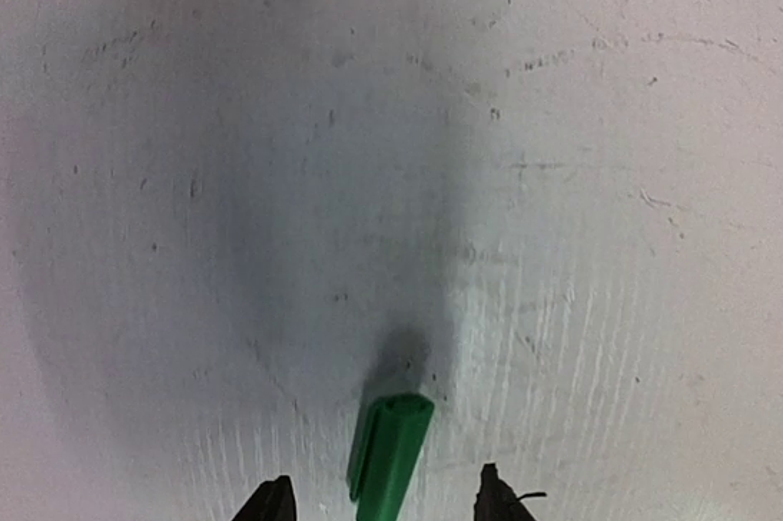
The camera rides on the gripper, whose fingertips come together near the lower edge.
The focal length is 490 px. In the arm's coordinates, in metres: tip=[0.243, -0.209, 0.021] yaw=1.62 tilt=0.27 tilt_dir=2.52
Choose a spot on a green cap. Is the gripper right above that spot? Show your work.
Green cap: pixel (395, 427)
Where the gripper would land: (378, 453)
Gap right in the picture ~ 0.004 m
Gap up in the picture ~ 0.007 m
Picture right, in the arm's axes = (cos(yaw), sin(yaw)) = (cos(1.62), sin(1.62)) = (-0.049, 0.999)
Picture up, in the arm's axes = (-sin(yaw), cos(yaw)) = (-0.999, -0.049)
Move = gap right * picture right + gap up * picture up = 0.004 * (-0.049, 0.999) + 0.007 * (-0.999, -0.049) = (-0.007, 0.004) m
Goal = tip + move = (0.243, -0.209) + (-0.007, 0.004) = (0.236, -0.205) m
Distance to move = sqrt((-0.007)**2 + 0.004**2) = 0.008 m
Lined up (within 0.02 m)? 0.008 < 0.02, so yes
